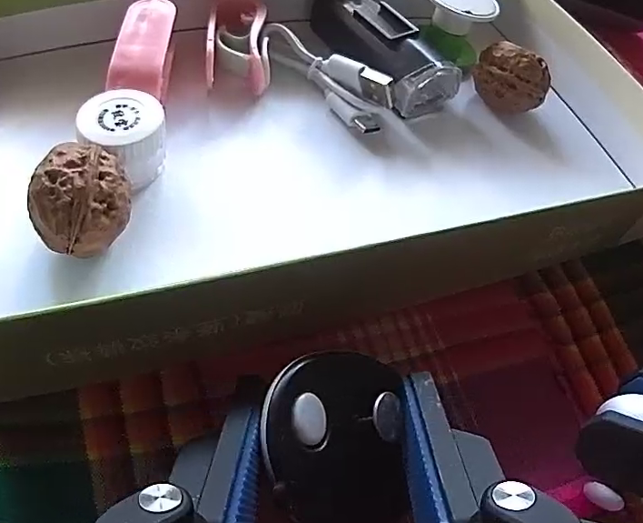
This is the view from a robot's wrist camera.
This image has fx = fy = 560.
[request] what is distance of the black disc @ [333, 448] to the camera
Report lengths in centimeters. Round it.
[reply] 10 centimeters
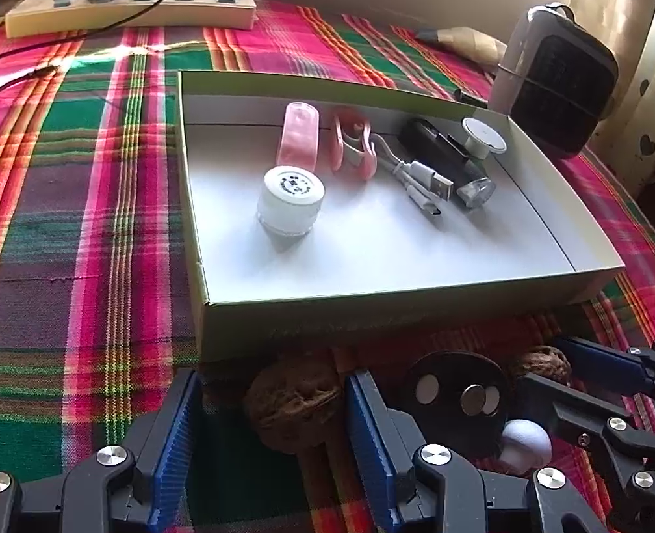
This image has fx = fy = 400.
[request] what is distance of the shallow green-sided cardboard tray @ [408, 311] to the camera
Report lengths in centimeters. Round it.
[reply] 14 centimeters
